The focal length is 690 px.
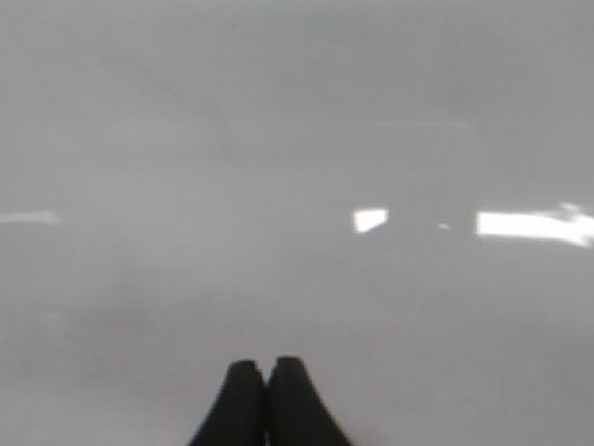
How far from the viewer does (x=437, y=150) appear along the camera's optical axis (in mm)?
183

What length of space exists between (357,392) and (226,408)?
3.66 inches

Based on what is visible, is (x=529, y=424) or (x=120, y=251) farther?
(x=120, y=251)

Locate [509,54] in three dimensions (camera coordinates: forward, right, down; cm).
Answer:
(18.3, 5.5, -4.4)

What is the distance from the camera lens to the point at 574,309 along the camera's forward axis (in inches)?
6.96

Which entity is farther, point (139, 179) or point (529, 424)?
point (139, 179)

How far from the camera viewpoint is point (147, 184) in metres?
0.196

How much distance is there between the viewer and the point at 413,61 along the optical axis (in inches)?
7.34

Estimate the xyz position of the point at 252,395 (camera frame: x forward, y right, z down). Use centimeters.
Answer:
(9.8, -0.6, 2.4)

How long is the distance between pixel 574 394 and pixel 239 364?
0.335 feet

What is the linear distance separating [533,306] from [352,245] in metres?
0.048

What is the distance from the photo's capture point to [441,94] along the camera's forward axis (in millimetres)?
185

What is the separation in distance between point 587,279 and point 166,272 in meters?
0.110

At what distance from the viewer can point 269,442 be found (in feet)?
0.291

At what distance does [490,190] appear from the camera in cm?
18.2

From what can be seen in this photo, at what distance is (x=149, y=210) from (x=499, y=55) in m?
0.104

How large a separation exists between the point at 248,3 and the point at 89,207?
0.243ft

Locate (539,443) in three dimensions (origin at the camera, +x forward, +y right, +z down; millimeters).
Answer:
(175, 60, 54)

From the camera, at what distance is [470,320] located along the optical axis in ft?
0.586

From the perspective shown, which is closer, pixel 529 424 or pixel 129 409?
pixel 529 424

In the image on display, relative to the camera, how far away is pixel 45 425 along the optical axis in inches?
7.95
